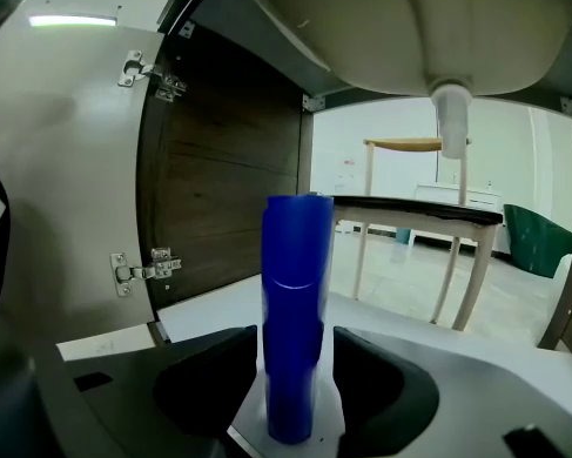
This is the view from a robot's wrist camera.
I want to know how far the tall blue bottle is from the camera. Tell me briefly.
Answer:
Approximately 3.1 inches.
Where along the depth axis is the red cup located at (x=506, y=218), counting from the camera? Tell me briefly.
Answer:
This photo doesn't show any red cup.
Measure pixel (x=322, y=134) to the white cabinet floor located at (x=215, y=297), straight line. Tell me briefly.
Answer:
Around 137.9 inches.
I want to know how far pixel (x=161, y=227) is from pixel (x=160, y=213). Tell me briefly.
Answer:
Somewhere around 0.9 inches.
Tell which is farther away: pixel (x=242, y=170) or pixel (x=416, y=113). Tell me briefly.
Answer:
Farther: pixel (x=416, y=113)
